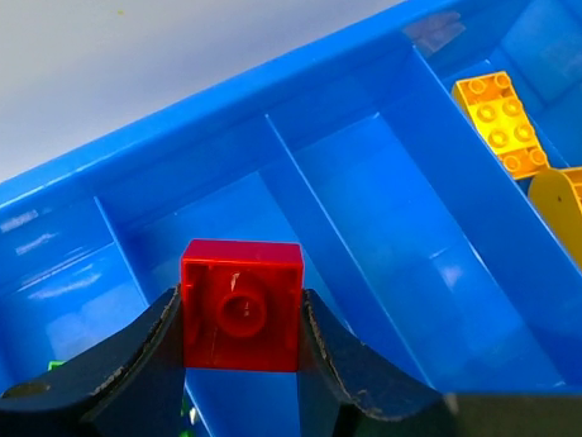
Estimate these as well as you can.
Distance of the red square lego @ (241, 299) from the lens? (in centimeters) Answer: Approximately 12.5 centimeters.
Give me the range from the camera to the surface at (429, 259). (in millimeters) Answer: Its depth is about 272 millimeters.
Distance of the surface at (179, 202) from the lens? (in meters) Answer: 0.258 meters or so.
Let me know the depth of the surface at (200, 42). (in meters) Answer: The camera is 0.230 meters from the surface at (200, 42).
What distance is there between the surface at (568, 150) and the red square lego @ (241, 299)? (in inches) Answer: Roughly 9.7 inches.
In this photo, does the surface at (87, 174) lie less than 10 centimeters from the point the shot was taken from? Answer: no
